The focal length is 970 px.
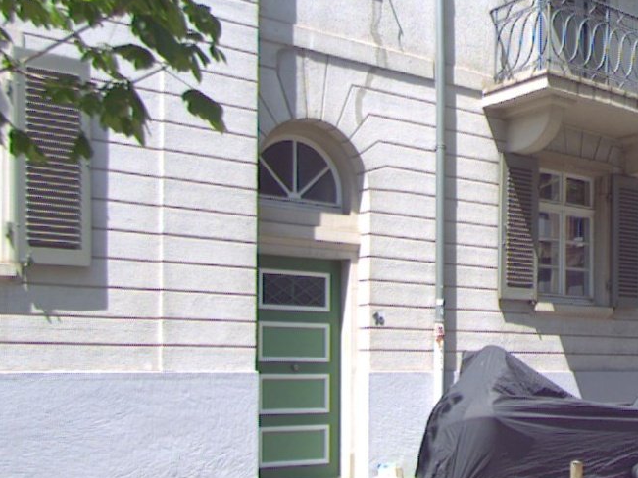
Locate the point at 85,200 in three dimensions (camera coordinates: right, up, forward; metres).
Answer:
(-1.87, 0.28, 8.61)

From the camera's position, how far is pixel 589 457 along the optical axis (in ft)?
19.6

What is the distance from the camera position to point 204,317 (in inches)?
358

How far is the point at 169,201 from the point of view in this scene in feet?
29.6

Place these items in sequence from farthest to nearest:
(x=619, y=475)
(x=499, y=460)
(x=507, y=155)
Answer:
(x=507, y=155), (x=619, y=475), (x=499, y=460)

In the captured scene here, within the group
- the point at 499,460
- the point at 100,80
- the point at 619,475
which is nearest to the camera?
the point at 100,80

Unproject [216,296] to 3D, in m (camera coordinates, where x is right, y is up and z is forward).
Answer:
(-0.90, -0.51, 9.16)

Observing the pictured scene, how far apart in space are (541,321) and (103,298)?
528cm

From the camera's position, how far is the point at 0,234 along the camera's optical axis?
8.37 meters

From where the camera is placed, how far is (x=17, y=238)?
833 cm

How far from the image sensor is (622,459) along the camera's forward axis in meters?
6.11

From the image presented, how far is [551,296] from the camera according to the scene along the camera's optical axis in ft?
38.8

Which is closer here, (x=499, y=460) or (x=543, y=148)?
(x=499, y=460)

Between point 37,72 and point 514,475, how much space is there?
3428mm

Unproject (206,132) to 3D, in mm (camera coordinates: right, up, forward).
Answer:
(-976, 908, 9284)

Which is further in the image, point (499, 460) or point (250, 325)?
point (250, 325)

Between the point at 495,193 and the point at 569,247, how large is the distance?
1920mm

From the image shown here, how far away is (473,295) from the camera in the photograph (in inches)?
433

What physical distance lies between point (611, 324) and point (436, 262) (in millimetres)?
2921

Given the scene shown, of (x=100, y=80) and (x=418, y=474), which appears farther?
(x=418, y=474)

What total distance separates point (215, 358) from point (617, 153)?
6.20 meters

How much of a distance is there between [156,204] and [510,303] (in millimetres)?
4377

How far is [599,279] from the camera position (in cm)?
1218
